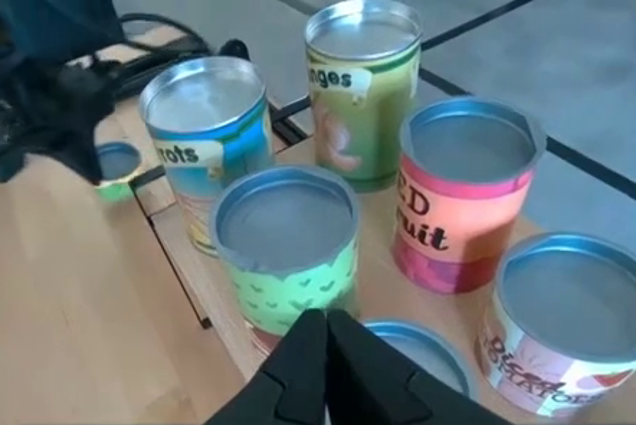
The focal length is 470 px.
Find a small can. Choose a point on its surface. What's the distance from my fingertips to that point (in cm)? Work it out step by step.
Where the fingertips would meet: at (327, 340), depth ≈ 10.9 cm
Small can: at (579, 321), depth ≈ 18.9 cm
Forward = object depth - fingertip depth = 18.9 - 10.9 = 8.0 cm
Right of the fingertips ≈ 11.0 cm
Down from the fingertips ≈ 0.7 cm
Total distance = √(forward² + right² + down²) = √(8.0² + 11.0² + 0.7²) = 13.6 cm
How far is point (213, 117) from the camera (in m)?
0.233
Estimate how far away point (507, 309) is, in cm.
19.1
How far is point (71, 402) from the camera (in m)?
0.413
